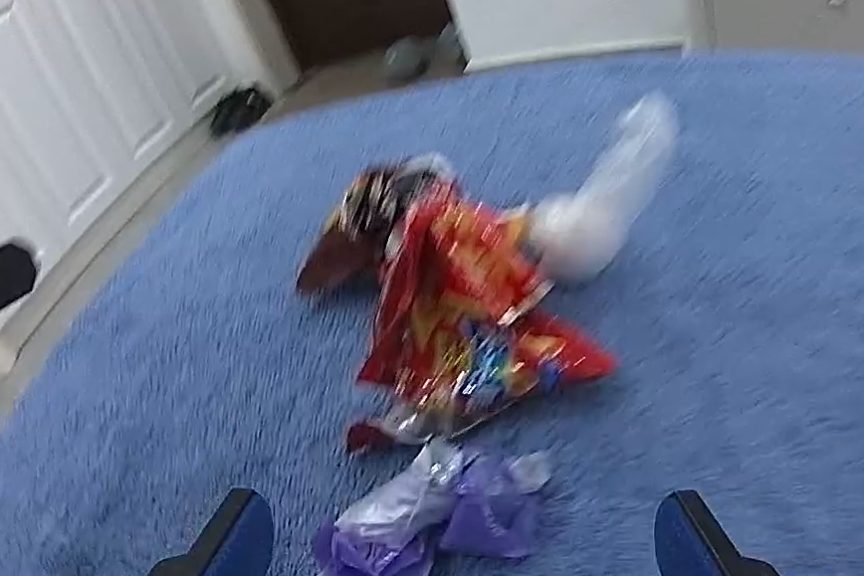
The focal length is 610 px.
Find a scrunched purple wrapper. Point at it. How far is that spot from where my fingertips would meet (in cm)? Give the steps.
Where the fingertips would meet: pixel (468, 509), depth ≈ 12.9 cm
Scrunched purple wrapper: pixel (460, 501), depth ≈ 16.4 cm
Ahead = object depth - fingertip depth = 16.4 - 12.9 = 3.5 cm
Right of the fingertips ≈ -0.2 cm
Down from the fingertips ≈ 0.8 cm
Straight-line distance = √(ahead² + right² + down²) = √(3.5² + (-0.2)² + 0.8²) = 3.6 cm
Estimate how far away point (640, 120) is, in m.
0.196
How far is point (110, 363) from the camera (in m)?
0.319
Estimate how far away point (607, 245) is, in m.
0.218
